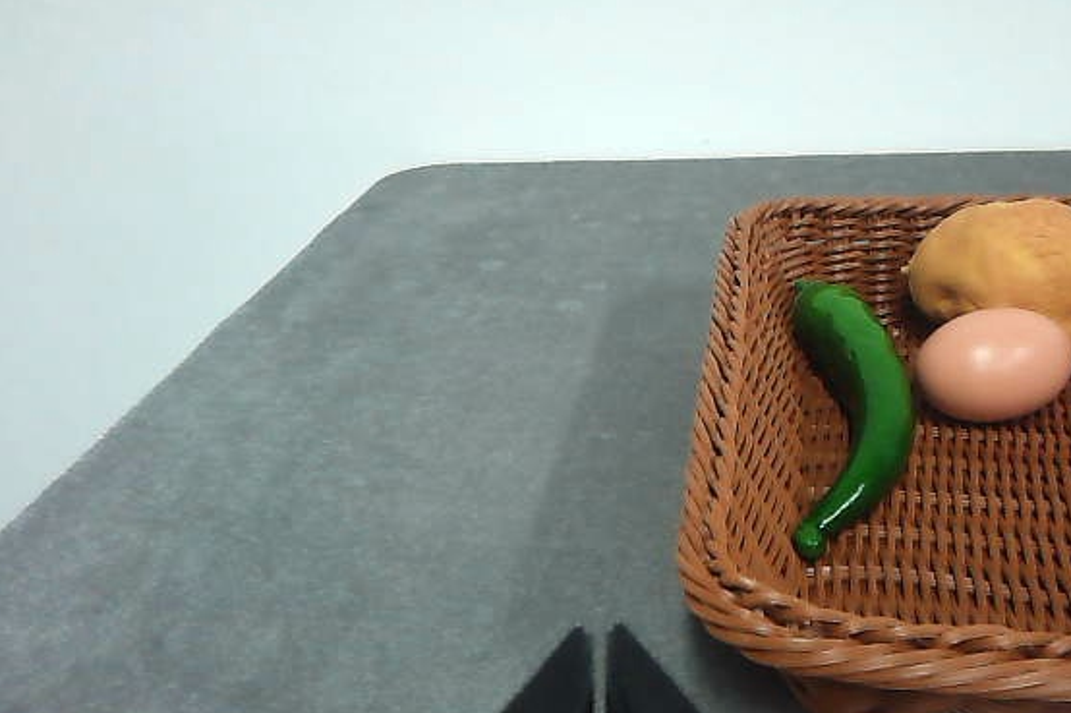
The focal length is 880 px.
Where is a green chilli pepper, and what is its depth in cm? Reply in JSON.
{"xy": [861, 404], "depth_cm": 32.8}
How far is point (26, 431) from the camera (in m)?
0.870
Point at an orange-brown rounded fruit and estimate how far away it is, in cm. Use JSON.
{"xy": [1033, 265], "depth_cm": 35.1}
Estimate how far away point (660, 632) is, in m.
0.281
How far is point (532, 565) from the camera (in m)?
0.312
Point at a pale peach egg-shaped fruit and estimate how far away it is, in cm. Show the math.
Position in the image: (992, 360)
Edge pixels: (994, 310), (994, 422)
Span in the image = 422 - 310 = 112 px
True span ~ 4.3 cm
Depth = focal length * true span / span in the image = 880 * 4.3 / 112 = 33.8 cm
